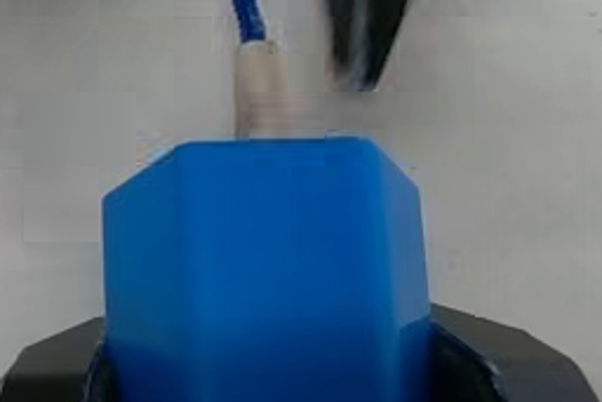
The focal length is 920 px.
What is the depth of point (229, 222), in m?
0.080
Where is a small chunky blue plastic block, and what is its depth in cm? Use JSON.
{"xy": [264, 257], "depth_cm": 7.9}
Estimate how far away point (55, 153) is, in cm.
10.6
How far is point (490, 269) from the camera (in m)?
0.100
